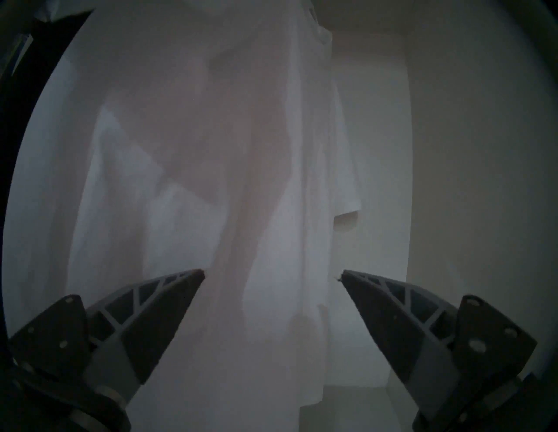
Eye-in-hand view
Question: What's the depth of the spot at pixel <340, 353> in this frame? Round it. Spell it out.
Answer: nineteen inches

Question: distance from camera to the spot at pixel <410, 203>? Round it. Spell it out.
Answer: eighteen inches

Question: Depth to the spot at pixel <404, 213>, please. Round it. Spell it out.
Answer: eighteen inches

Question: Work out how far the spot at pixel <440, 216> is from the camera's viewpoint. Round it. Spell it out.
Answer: fourteen inches

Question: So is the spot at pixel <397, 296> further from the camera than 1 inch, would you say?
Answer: yep

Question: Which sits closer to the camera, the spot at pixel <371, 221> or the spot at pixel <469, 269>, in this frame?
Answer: the spot at pixel <469, 269>

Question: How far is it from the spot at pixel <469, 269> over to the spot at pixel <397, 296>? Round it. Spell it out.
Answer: twelve inches

